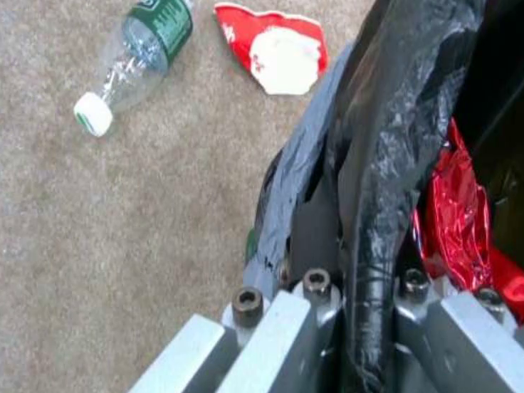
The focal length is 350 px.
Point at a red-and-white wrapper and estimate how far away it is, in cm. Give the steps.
Position in the image: (279, 46)
Edges: (262, 84), (275, 12)
Apparent size = √((275 - 262)² + (84 - 12)²) = 73 px
True size ≈ 10.3 cm
Distance from the camera = focal length × true size / apparent size = 350 × 10.3 / 73 = 49.4 cm
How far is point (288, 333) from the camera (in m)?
0.077
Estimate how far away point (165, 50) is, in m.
0.392
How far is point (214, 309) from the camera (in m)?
0.393
